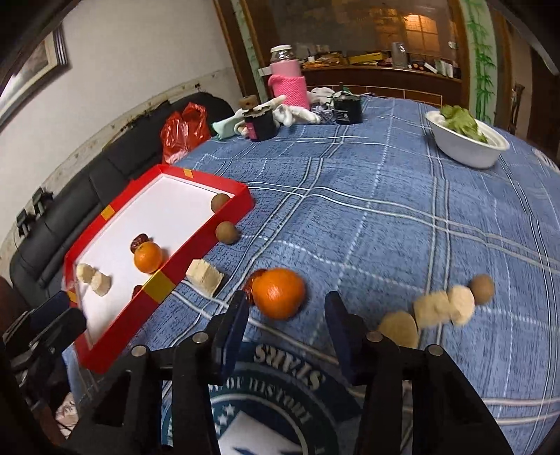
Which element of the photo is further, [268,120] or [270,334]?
[268,120]

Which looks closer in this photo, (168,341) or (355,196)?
(168,341)

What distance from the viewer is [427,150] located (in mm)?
256

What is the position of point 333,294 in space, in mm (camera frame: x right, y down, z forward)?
(25, 29, 110)

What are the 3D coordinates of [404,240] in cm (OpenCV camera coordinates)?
(10.1, 0.0, 16.4)

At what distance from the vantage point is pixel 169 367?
62 mm

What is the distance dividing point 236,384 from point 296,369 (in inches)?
1.63

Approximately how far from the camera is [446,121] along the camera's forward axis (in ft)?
0.731

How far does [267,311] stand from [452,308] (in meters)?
0.121

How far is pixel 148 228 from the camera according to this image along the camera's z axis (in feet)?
0.819

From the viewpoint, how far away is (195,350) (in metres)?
0.067

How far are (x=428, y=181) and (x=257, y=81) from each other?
165.4 cm

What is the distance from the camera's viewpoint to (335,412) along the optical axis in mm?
93

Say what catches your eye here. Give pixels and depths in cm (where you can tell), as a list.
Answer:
- chunk (205, 282): 15.4 cm
- longan (228, 232): 19.4 cm
- date (249, 286)
- black cup (347, 110): 34.2 cm
- red bag (182, 131): 77.0 cm
- pink-sleeved jar (289, 82): 37.9 cm

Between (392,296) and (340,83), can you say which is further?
(340,83)

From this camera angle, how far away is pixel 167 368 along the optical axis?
6.1cm

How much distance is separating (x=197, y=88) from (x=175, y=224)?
138.7 centimetres

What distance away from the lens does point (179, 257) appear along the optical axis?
0.571 ft
